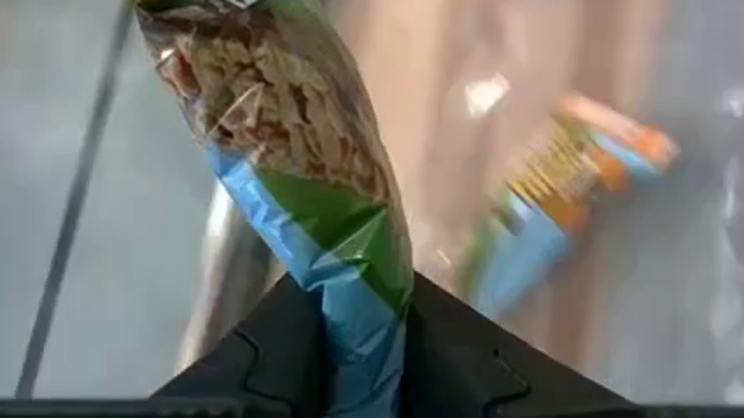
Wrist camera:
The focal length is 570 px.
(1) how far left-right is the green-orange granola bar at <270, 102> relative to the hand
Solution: 15 mm left.
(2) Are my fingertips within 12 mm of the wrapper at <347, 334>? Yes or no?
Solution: No.
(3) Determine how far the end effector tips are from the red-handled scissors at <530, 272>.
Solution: I can't spot any red-handled scissors.
